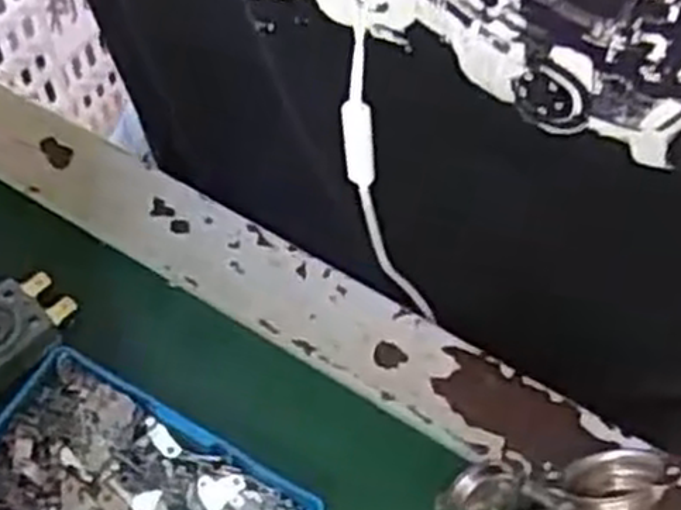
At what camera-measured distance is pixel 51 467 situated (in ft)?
1.158

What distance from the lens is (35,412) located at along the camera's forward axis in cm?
35.8

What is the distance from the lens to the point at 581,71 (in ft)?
0.922

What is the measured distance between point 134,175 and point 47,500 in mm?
142

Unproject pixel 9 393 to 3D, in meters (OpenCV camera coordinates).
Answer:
(-0.124, 0.052, 0.372)

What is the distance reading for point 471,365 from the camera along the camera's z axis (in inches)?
15.38

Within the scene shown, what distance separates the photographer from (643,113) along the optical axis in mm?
283

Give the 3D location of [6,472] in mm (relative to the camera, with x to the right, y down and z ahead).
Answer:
(-117, 76, 349)

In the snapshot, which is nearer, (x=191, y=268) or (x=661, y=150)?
(x=661, y=150)

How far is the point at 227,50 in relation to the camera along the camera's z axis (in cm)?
35.1

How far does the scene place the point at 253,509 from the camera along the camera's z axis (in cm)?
34.9

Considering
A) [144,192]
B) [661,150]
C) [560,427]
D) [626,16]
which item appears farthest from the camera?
[144,192]

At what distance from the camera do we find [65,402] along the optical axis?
361mm

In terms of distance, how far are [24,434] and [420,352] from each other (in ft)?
0.491

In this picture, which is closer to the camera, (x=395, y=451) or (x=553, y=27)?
(x=553, y=27)

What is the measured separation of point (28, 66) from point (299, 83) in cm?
49.5

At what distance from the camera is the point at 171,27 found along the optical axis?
364mm

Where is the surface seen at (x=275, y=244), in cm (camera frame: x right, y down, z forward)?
(-2.7, -0.4, 41.1)

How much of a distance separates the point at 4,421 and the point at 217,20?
0.157 meters

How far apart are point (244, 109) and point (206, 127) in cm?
2.8

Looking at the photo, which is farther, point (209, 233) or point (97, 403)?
point (209, 233)

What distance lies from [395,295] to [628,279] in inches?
3.43

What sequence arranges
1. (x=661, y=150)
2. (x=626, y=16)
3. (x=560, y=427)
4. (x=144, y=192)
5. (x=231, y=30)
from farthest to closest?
1. (x=144, y=192)
2. (x=560, y=427)
3. (x=231, y=30)
4. (x=661, y=150)
5. (x=626, y=16)
